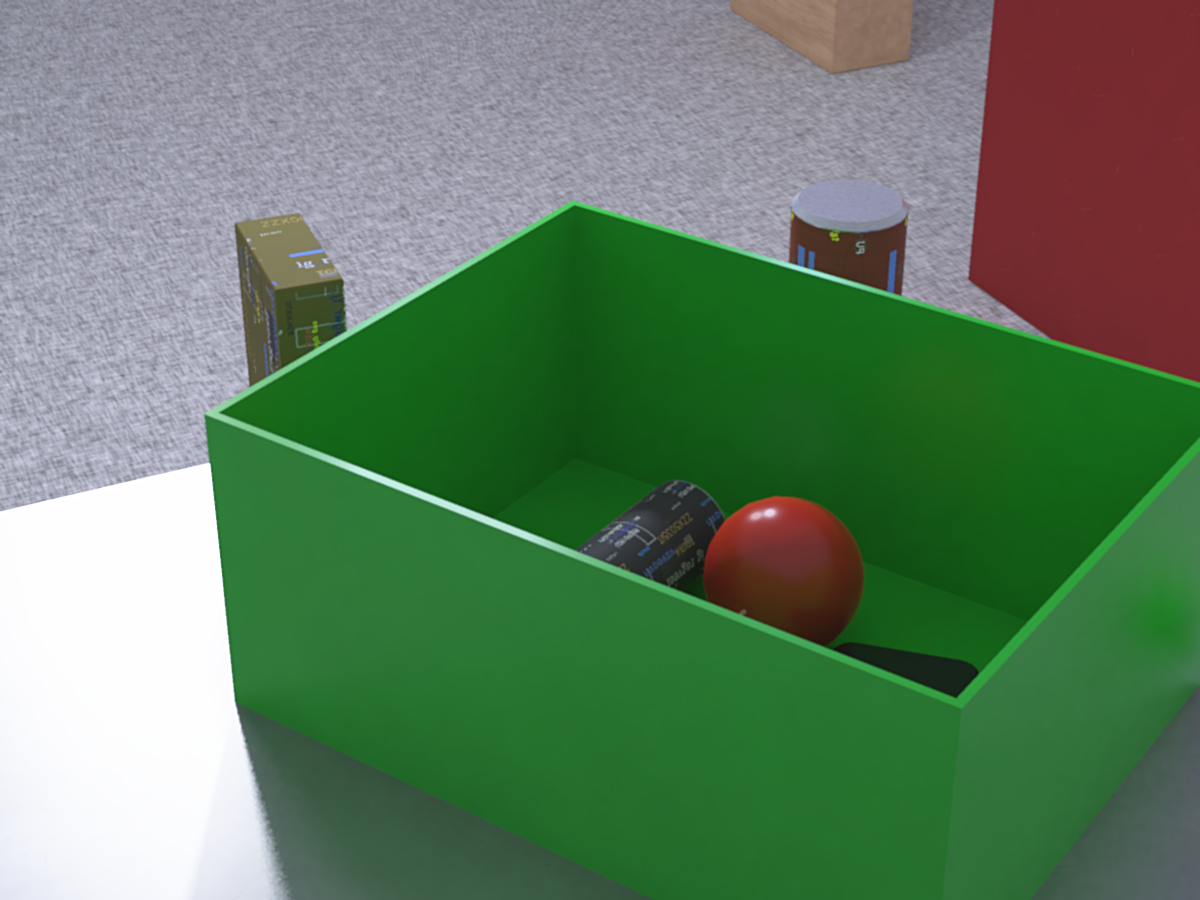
* **far object the spot at pixel 783,219 vs the spot at pixel 808,227:** spot at pixel 783,219
* **point-to-point distance the spot at pixel 752,483–the spot at pixel 386,659 (feet):** 1
* **the spot at pixel 558,527 vs the spot at pixel 386,659 closest:** spot at pixel 386,659
* **depth at the spot at pixel 890,638 (feet):** 4
* **the spot at pixel 735,423 camera distance (feet):** 4
* **sensor-to-spot at pixel 752,483 distance (feet):** 4
* **point-to-point distance the spot at pixel 808,227–the spot at pixel 558,527 (feet):** 1
